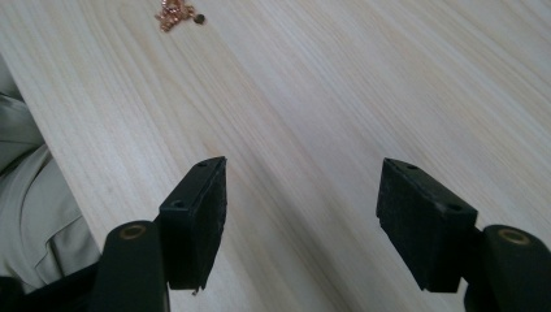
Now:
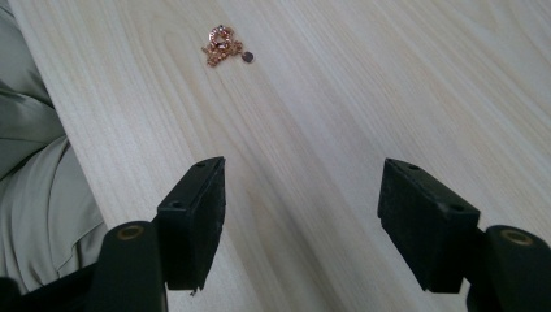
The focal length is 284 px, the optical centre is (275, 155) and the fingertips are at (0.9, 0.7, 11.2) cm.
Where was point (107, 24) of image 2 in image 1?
[63, 1]
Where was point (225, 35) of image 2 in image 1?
[177, 1]
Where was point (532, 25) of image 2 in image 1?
out of view
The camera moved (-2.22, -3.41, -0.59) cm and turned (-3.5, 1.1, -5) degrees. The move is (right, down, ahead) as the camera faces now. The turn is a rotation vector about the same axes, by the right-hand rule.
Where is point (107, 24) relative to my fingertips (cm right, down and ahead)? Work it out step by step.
Match in image 1: (63, 1)
Lens distortion: small
Without the rotation = (63, 1) rotated by (3.5, -1.1, 5) degrees = (62, -44)
Parallax in y = -44 − 24 = -68 px
Pixels from centre = -44 − 155 = -199 px
Depth = (focal length × move down − pixels from centre × move ahead) ÷ parallax = (284 × (-3.41) − (-199) × (-0.59)) ÷ (-68) = (-968.44 − 117.41) ÷ (-68) = -1085.85 ÷ (-68) = 16.0 cm
Right of the camera ≈ -9.6 cm
Down from the camera ≈ -7.5 cm
From the fingertips = (right, down, depth) − fingertips = (-9.6, -7.5, 16.0) − (0.9, 0.7, 11.2) = (-10.5, -8.2, 4.8) cm
Between the fingers? no
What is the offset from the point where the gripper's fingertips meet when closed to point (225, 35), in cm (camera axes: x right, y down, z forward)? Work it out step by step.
Match in image 1: (177, 1)
Lens distortion: small
Without the rotation = (177, 1) rotated by (3.5, -1.1, 5) degrees = (182, -32)
Parallax in y = -32 − 35 = -67 px
Pixels from centre = -32 − 155 = -187 px
Depth = (focal length × move down − pixels from centre × move ahead) ÷ parallax = (284 × (-3.41) − (-187) × (-0.59)) ÷ (-67) = (-968.44 − 110.33) ÷ (-67) = -1078.77 ÷ (-67) = 16.1 cm
Right of the camera = (x − centre x) × depth ÷ focal length = (225 − 275) × 16.1 ÷ 284 = -2.8 cm
Down from the camera = (y − centre y) × depth ÷ focal length = (35 − 155) × 16.1 ÷ 284 = -6.8 cm
From the fingertips = (right, down, depth) − fingertips = (-2.8, -6.8, 16.1) − (0.9, 0.7, 11.2) = (-3.7, -7.5, 4.9) cm
Between the fingers? no
